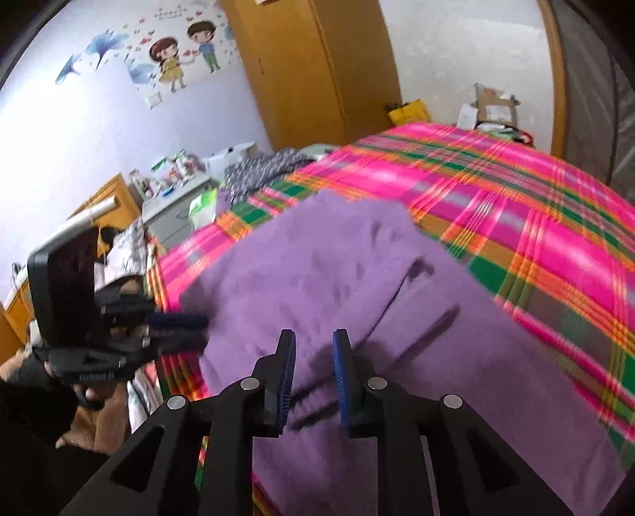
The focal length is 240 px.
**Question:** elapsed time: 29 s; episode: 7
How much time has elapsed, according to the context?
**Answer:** 29 seconds

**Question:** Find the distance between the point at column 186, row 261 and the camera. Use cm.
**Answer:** 30.4

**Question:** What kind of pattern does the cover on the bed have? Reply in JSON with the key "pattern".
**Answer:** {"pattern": "plaid"}

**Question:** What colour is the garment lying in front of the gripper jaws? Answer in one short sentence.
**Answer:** The garment is purple.

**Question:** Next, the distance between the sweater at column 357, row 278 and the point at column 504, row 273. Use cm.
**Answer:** 13.7

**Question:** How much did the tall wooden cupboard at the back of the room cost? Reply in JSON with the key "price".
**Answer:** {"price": "can't tell from the photo"}

